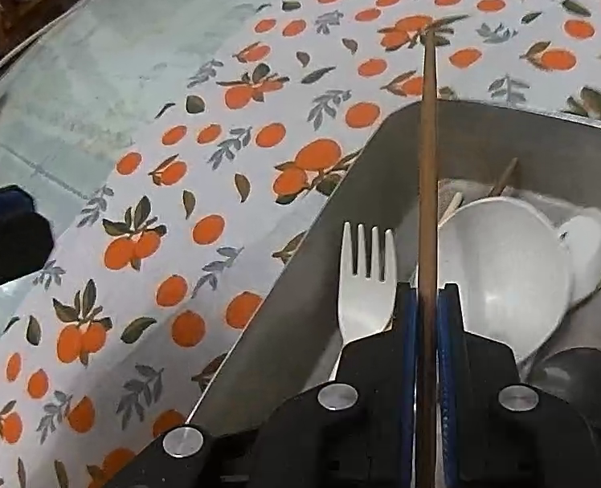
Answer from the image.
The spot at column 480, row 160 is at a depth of 8 in.
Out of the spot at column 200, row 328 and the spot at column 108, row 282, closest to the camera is the spot at column 200, row 328.
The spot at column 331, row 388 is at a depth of 3 in.
